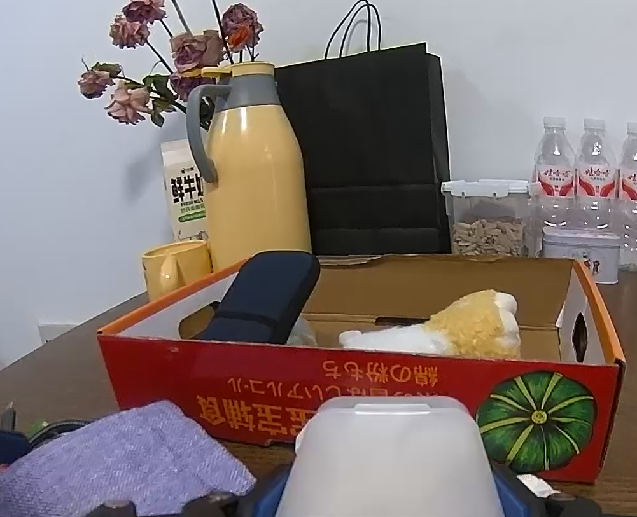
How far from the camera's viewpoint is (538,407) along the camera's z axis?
0.191 metres

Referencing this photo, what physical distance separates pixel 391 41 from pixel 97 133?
0.696 meters

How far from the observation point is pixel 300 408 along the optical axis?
24.5 centimetres

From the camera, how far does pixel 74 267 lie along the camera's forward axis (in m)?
1.138

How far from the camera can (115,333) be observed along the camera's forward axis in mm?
317

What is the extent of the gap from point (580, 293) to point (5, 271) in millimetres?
1578

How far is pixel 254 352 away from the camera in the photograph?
0.246 meters

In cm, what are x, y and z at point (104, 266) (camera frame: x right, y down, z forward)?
(-52.8, -0.4, 108.4)

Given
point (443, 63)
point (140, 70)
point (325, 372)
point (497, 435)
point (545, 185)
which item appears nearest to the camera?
point (497, 435)

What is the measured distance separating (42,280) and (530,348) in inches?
51.44

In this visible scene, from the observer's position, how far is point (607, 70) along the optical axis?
0.577 metres

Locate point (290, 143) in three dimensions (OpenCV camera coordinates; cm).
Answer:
(-3.9, -15.1, 60.5)

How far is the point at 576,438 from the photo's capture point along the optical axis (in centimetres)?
18.6

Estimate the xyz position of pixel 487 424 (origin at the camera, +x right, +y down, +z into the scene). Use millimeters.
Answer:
(79, 77, 203)

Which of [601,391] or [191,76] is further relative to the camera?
[191,76]

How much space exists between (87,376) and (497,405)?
38.8cm

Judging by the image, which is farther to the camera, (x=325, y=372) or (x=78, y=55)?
(x=78, y=55)

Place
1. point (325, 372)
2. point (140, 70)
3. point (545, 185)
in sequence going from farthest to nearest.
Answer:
point (140, 70), point (545, 185), point (325, 372)

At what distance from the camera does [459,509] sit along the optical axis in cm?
7.7

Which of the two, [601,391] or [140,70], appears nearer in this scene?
[601,391]

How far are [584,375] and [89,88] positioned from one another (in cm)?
85.1

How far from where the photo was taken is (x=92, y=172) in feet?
3.409

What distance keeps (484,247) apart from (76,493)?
535 millimetres
